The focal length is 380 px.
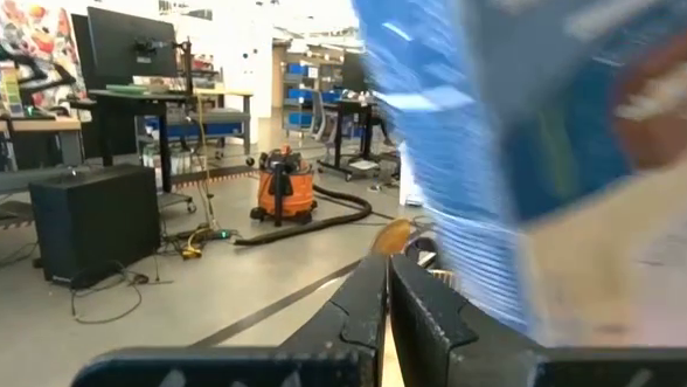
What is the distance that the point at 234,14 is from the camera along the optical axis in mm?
4492

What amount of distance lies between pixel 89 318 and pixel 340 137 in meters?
3.039

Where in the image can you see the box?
(595,175)

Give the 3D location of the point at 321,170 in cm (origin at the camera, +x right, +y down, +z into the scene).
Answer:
(-24.3, -26.3, 433.1)

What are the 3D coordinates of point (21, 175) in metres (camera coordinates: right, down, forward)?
(-1.765, -0.095, 2.104)

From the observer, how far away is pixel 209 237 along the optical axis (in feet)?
8.760

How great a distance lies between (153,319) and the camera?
5.828 ft

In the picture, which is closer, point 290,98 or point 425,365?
point 425,365

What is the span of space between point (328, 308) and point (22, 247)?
3023 millimetres

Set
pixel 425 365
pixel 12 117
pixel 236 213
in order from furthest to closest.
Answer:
pixel 236 213 > pixel 12 117 > pixel 425 365

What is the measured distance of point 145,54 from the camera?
8.812 ft

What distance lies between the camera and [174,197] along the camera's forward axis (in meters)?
3.134

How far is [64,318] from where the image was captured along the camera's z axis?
5.706 feet

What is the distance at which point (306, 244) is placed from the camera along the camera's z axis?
2.662m

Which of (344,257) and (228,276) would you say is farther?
(344,257)

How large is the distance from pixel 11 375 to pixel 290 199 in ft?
6.185

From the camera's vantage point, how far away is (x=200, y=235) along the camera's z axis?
2638 millimetres

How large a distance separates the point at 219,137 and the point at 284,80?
1264mm
